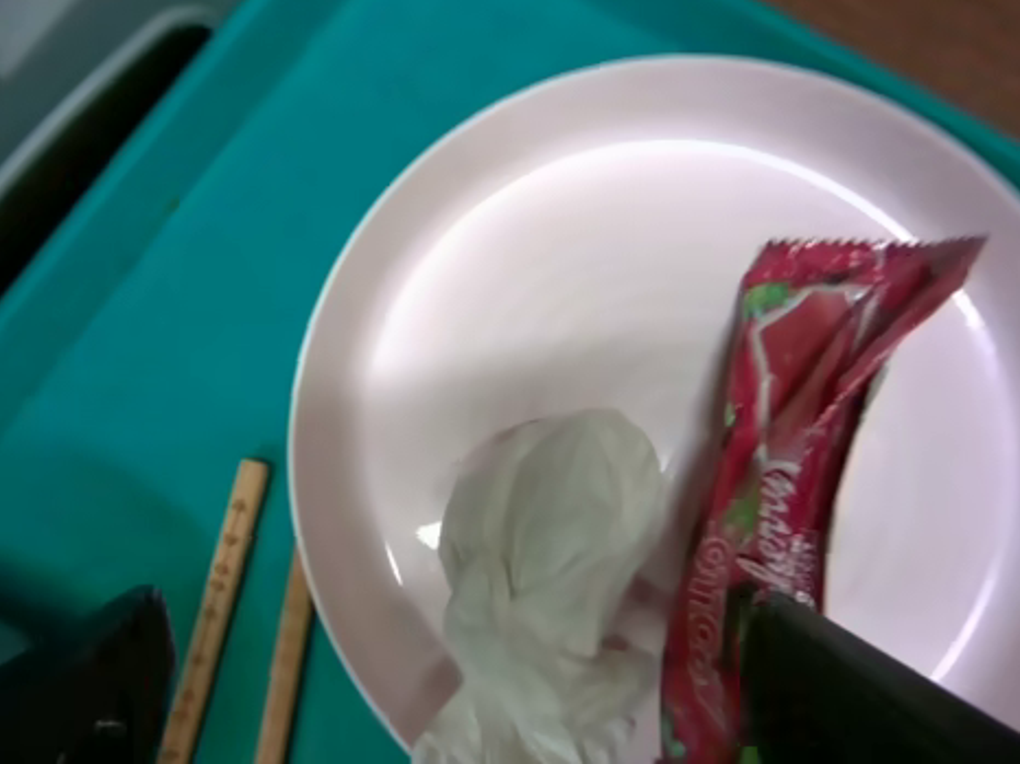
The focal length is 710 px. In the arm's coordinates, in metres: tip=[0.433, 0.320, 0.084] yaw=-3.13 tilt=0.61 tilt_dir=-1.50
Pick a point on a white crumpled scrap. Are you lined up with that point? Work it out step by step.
White crumpled scrap: pixel (559, 533)
Spot straight below the gripper: (464, 585)
Error right in the image ≈ 0.018 m
Error up in the image ≈ 0.011 m
Image right, in the arm's axes = (cos(yaw), sin(yaw)) = (cos(-3.13), sin(-3.13)) = (-1.000, -0.012)
Image up, in the arm's axes = (-sin(yaw), cos(yaw)) = (0.012, -1.000)
Move = error right * image right + error up * image up = 0.018 * (-1.000, -0.012) + 0.011 * (0.012, -1.000) = (-0.018, -0.011) m
Target = tip + move = (0.433, 0.320) + (-0.018, -0.011) = (0.415, 0.309) m
Length of the move = sqrt((-0.018)^2 + (-0.011)^2) = 0.021 m
Lined up (within 0.02 m)? 0.021 >= 0.02, so no
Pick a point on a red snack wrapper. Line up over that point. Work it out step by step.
Red snack wrapper: pixel (789, 458)
Spot straight below the gripper: (464, 585)
Error right in the image ≈ 0.065 m
Error up in the image ≈ 0.025 m
Image right, in the arm's axes = (cos(yaw), sin(yaw)) = (cos(-3.13), sin(-3.13)) = (-1.000, -0.012)
Image up, in the arm's axes = (-sin(yaw), cos(yaw)) = (0.012, -1.000)
Move = error right * image right + error up * image up = 0.065 * (-1.000, -0.012) + 0.025 * (0.012, -1.000) = (-0.065, -0.026) m
Target = tip + move = (0.433, 0.320) + (-0.065, -0.026) = (0.368, 0.294) m
Length of the move = sqrt((-0.065)^2 + (-0.026)^2) = 0.070 m
Lined up to begin with (within 0.02 m)? 0.070 >= 0.02, so no
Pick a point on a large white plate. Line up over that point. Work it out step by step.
Large white plate: pixel (570, 261)
Spot straight below the gripper: (464, 585)
Error right in the image ≈ 0.025 m
Error up in the image ≈ 0.076 m
Image right, in the arm's axes = (cos(yaw), sin(yaw)) = (cos(-3.13), sin(-3.13)) = (-1.000, -0.012)
Image up, in the arm's axes = (-sin(yaw), cos(yaw)) = (0.012, -1.000)
Move = error right * image right + error up * image up = 0.025 * (-1.000, -0.012) + 0.076 * (0.012, -1.000) = (-0.024, -0.076) m
Target = tip + move = (0.433, 0.320) + (-0.024, -0.076) = (0.409, 0.244) m
Length of the move = sqrt((-0.024)^2 + (-0.076)^2) = 0.080 m
Lined up to begin with (within 0.02 m)? 0.080 >= 0.02, so no
